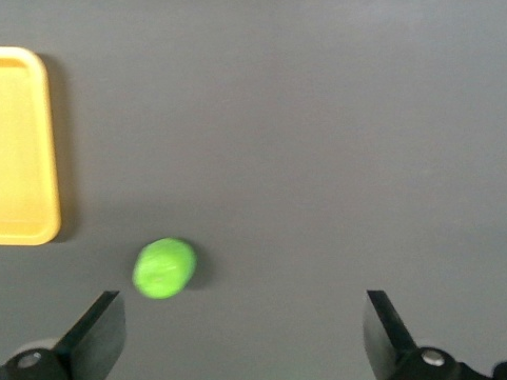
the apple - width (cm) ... 7.8
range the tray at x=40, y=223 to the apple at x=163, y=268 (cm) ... 20.5
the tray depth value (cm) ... 58.1
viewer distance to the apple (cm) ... 52.5
